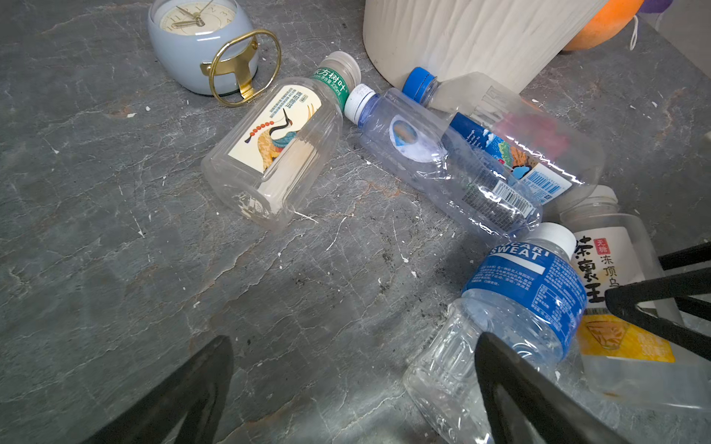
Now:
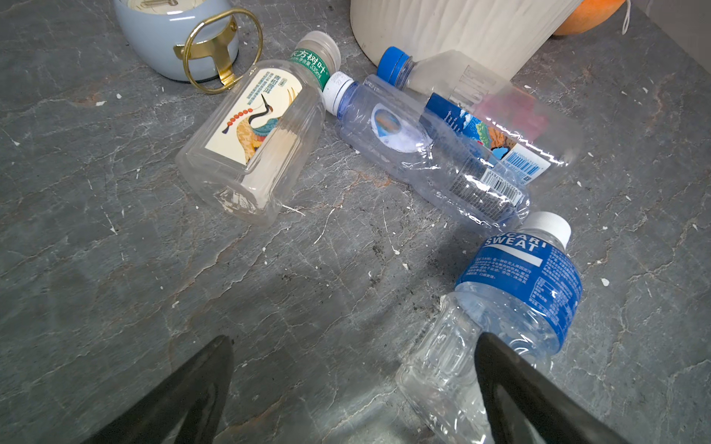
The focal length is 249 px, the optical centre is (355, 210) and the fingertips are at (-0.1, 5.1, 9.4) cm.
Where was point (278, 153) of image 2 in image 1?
[295, 163]
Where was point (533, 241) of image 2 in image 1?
[536, 250]
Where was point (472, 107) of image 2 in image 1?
[494, 126]
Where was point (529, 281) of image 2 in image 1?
[532, 287]
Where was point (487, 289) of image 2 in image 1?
[492, 295]
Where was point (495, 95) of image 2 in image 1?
[516, 114]
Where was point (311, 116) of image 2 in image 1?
[329, 129]
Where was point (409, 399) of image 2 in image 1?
[417, 402]
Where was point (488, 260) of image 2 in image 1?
[493, 268]
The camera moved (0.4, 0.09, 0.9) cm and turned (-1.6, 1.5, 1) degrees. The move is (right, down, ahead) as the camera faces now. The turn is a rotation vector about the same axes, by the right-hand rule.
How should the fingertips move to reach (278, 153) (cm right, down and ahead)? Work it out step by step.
Same point in image 1: (295, 163)
Lens distortion: small
With the camera's turn undone = (295, 163) rotated by (1.6, -1.5, -1) degrees = (287, 157)
Shift in x = 287 − 278 = 9 px, too small to triangulate
Estimated depth ≈ 15.6 cm
Right of the camera ≈ -4.8 cm
Down from the camera ≈ -3.3 cm
From the fingertips = (right, down, depth) − fingertips = (-4.8, -3.3, 15.6) − (-0.1, 5.1, 9.4) = (-4.7, -8.4, 6.2) cm
Would closing now pinch that exact spot? no
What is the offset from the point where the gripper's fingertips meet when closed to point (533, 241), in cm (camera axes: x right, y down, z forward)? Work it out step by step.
Same point in image 1: (536, 250)
Lens distortion: small
With the camera's turn undone = (536, 250) rotated by (1.6, -1.5, -1) degrees = (526, 239)
Shift in x = 526 − 533 = -7 px, too small to triangulate
Estimated depth ≈ 15.8 cm
Right of the camera = (x − centre x) × depth / focal length = (533 − 355) × 15.8 / 249 = 11.3 cm
Down from the camera = (y − centre y) × depth / focal length = (241 − 210) × 15.8 / 249 = 2.0 cm
From the fingertips = (right, down, depth) − fingertips = (11.3, 2.0, 15.8) − (-0.1, 5.1, 9.4) = (11.4, -3.1, 6.4) cm
Would closing now pinch that exact spot? no
